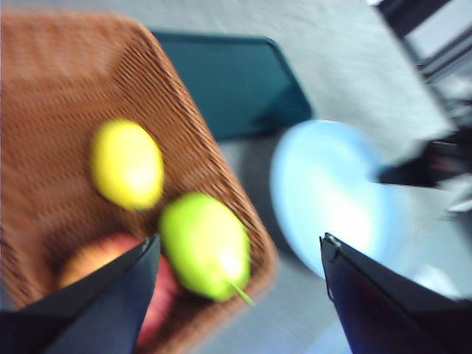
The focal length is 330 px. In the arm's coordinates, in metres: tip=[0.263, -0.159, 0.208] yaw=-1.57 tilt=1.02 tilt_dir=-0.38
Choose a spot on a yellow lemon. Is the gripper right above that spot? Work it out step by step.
Yellow lemon: pixel (127, 163)
Going straight down, the gripper lands at: (116, 318)
Offset right in the picture ≈ -0.027 m (measured parallel to the ground, though from here the point appears right of the landing spot)
Offset up in the picture ≈ 0.110 m
Picture right, in the arm's axes = (cos(yaw), sin(yaw)) = (cos(-1.57), sin(-1.57)) = (0.001, -1.000)
Picture up, in the arm's axes = (-sin(yaw), cos(yaw)) = (1.000, 0.001)
Move = offset right × picture right + offset up × picture up = -0.027 × (0.001, -1.000) + 0.110 × (1.000, 0.001) = (0.110, 0.027) m
New position = tip + move = (0.263, -0.159) + (0.110, 0.027) = (0.373, -0.132) m
Distance to move = √(0.110² + 0.027²) = 0.113 m
Lined up (within 0.02 m)? 0.113 ≥ 0.02, so no
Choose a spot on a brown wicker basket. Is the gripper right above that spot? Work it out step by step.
Brown wicker basket: pixel (44, 88)
Going straight down, the gripper lands at: (116, 318)
Offset right in the picture ≈ -0.107 m
Offset up in the picture ≈ 0.194 m
Picture right, in the arm's axes = (cos(yaw), sin(yaw)) = (cos(-1.57), sin(-1.57)) = (0.001, -1.000)
Picture up, in the arm's axes = (-sin(yaw), cos(yaw)) = (1.000, 0.001)
Move = offset right × picture right + offset up × picture up = -0.107 × (0.001, -1.000) + 0.194 × (1.000, 0.001) = (0.194, 0.107) m
New position = tip + move = (0.263, -0.159) + (0.194, 0.107) = (0.457, -0.052) m
Distance to move = √(0.194² + 0.107²) = 0.222 m
Lined up (within 0.02 m)? 0.222 ≥ 0.02, so no
